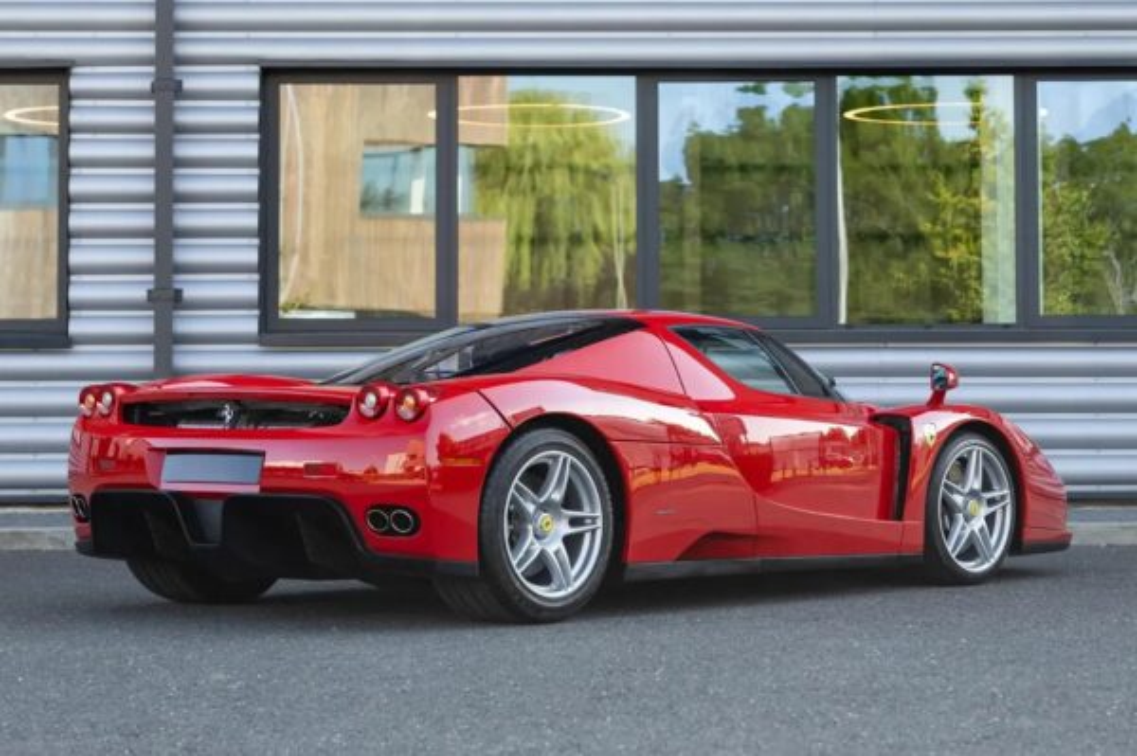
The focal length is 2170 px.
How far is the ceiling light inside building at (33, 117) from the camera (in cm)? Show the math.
Edge pixels: (0, 118), (58, 118)
Actual size ≈ 34.8 cm
Size in the image = 58 - 0 = 58 px
Depth = focal length * actual size / size in the image = 2170 * 34.8 / 58 = 1302.0 cm
